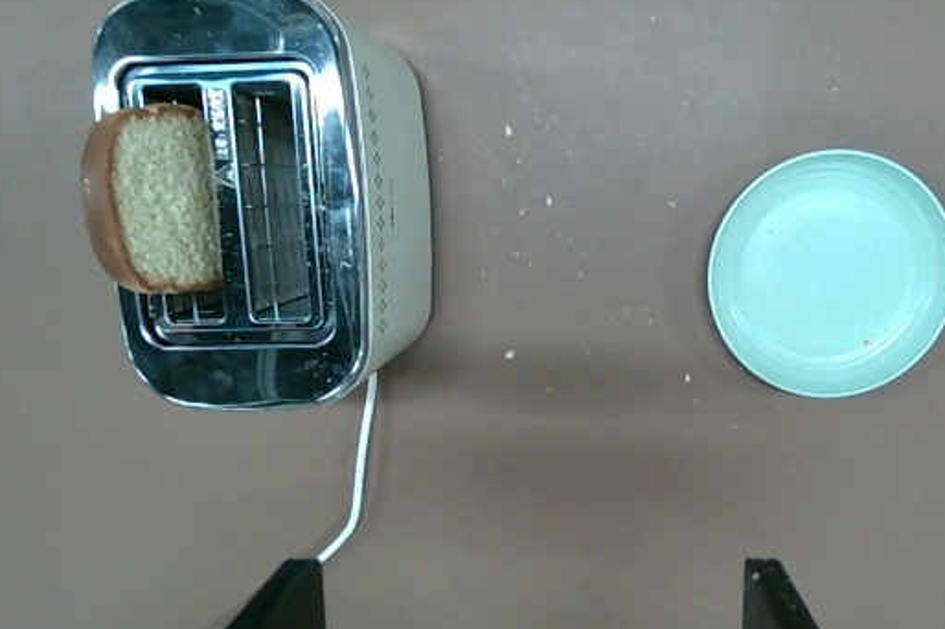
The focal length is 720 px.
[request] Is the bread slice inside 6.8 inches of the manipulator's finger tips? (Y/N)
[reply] N
